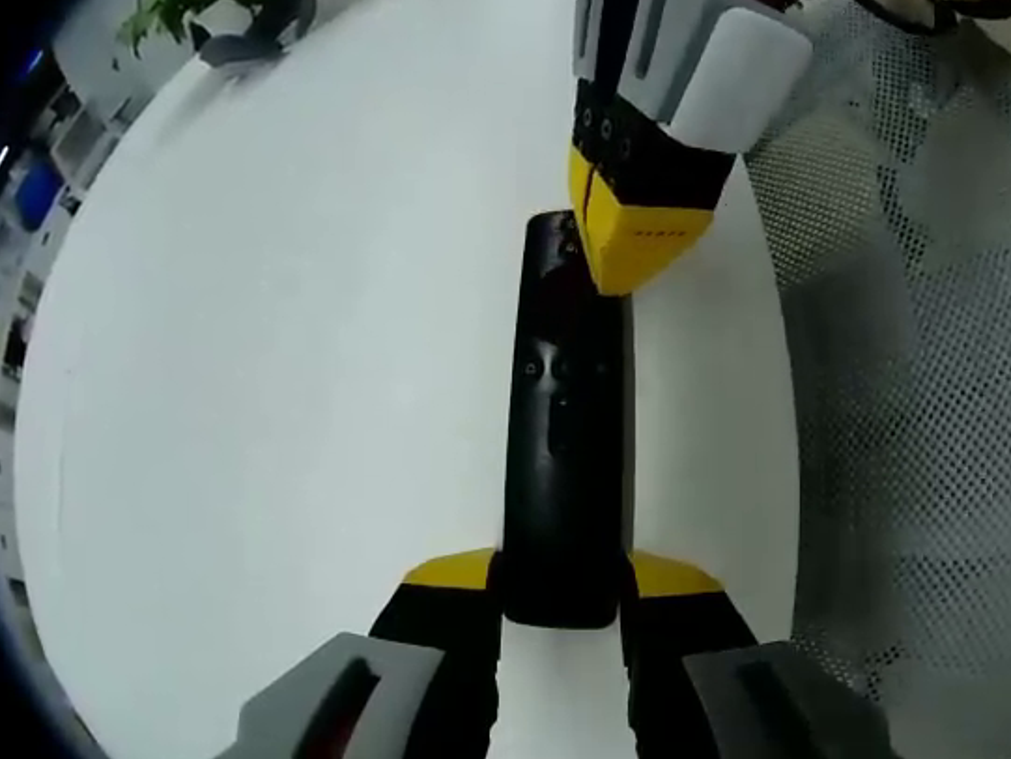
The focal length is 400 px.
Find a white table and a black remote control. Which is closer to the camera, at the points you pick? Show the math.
White table: at (284, 343), depth ≈ 15.1 cm
Black remote control: at (561, 436), depth ≈ 12.6 cm
Compare the depths: 12.6 < 15.1
Closer to the camera: black remote control
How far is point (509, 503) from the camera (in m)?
0.123
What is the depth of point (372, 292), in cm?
15.9
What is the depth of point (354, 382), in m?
0.145
